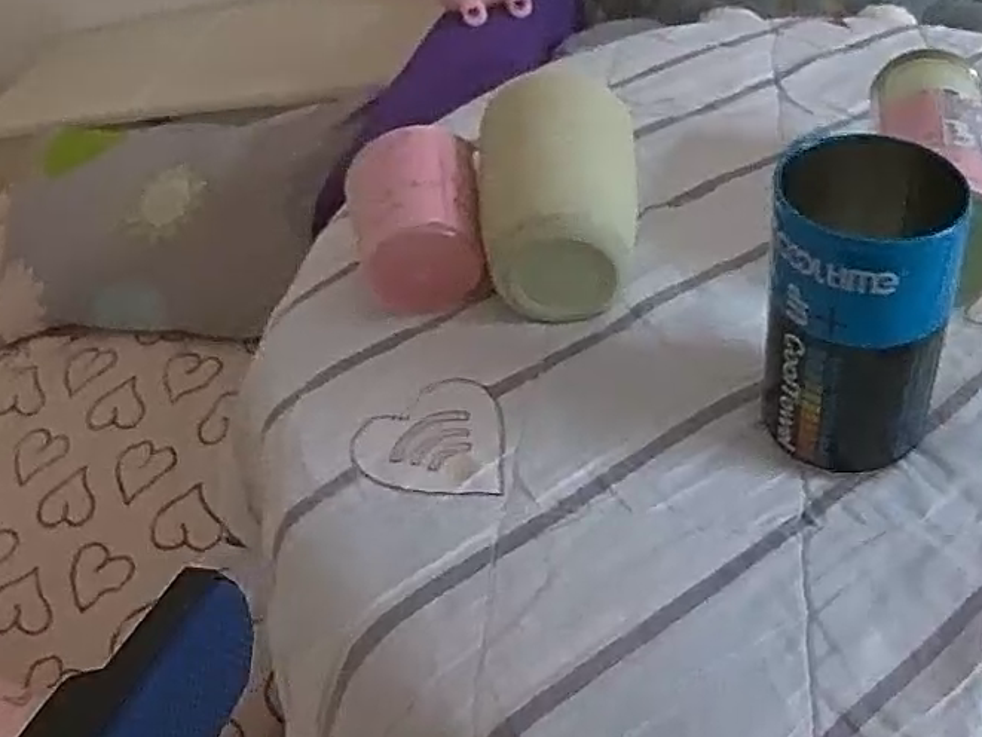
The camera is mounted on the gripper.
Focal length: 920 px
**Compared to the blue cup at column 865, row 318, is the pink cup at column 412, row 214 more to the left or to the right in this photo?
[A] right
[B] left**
B

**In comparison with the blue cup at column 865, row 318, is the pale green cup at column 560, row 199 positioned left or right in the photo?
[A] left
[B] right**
A

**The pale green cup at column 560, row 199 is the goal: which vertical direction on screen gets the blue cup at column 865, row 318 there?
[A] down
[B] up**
B

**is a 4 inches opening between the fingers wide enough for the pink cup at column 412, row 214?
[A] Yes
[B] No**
A

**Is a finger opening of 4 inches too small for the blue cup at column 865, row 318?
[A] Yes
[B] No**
B

